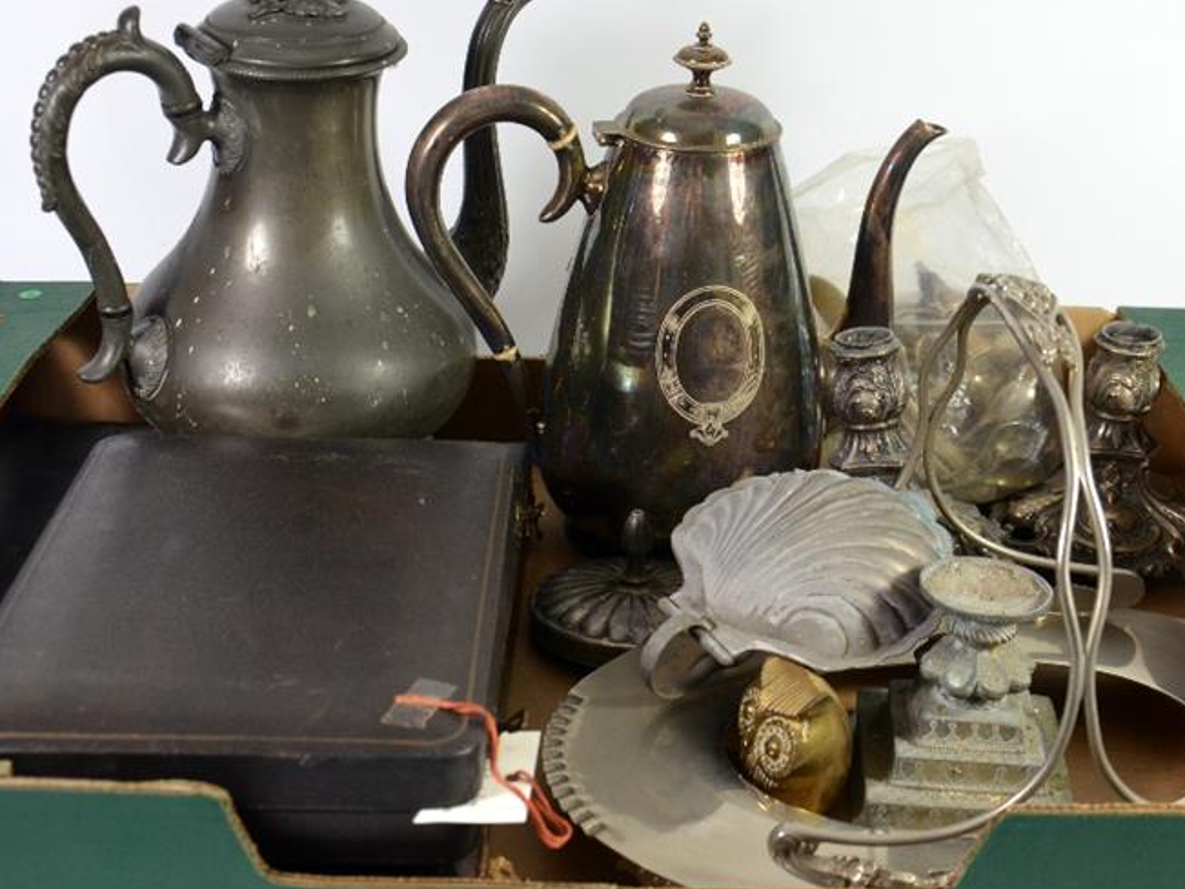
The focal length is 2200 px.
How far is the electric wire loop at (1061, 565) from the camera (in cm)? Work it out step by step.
Opposite edges: (1066, 316), (878, 888)
Actual span ~ 22.8 cm
Apparent span = sqrt((1066 - 878)**2 + (888 - 316)**2) = 602 px
Distance from the camera = focal length * actual span / apparent span = 2200 * 22.8 / 602 = 83.3 cm
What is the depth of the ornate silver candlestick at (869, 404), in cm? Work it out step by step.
Opposite edges: (869, 326), (869, 477)
Actual span ~ 7.0 cm
Apparent span = 477 - 326 = 151 px
Distance from the camera = focal length * actual span / apparent span = 2200 * 7.0 / 151 = 102.0 cm
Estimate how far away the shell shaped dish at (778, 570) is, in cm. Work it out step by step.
Opposite edges: (669, 596), (953, 554)
Actual span ~ 11.8 cm
Apparent span = sqrt((953 - 669)**2 + (596 - 554)**2) = 287 px
Distance from the camera = focal length * actual span / apparent span = 2200 * 11.8 / 287 = 90.5 cm
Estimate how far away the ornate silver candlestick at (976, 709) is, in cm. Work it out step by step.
Opposite edges: (962, 557), (962, 820)
Actual span ~ 10.6 cm
Apparent span = 820 - 557 = 263 px
Distance from the camera = focal length * actual span / apparent span = 2200 * 10.6 / 263 = 88.7 cm
